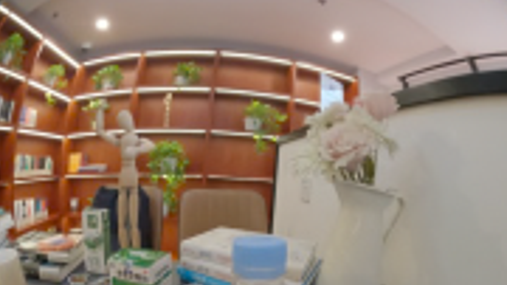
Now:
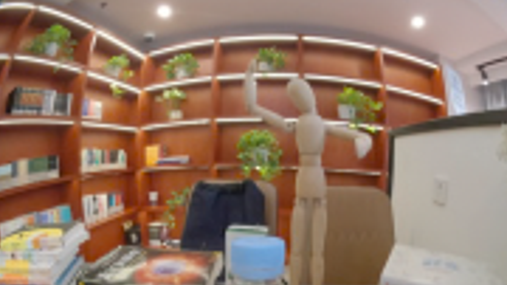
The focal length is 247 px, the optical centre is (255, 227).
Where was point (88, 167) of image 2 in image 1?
[20, 173]
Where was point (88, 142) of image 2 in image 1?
[22, 148]
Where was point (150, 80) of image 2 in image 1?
[80, 90]
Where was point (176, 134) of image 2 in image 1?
[96, 142]
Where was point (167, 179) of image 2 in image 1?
[86, 186]
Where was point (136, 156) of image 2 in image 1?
[61, 163]
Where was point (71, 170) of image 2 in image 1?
[7, 175]
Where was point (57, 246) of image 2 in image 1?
out of view
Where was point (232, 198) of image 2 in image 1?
hidden
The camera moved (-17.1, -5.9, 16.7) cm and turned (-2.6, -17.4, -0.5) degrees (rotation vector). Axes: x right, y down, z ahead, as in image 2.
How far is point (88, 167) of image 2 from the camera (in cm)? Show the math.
In image 1: (20, 173)
Lens distortion: too large to triangulate
Depth ~ 164.9 cm
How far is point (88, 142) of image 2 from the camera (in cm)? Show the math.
In image 1: (22, 148)
Lens distortion: too large to triangulate
Depth ~ 169.7 cm
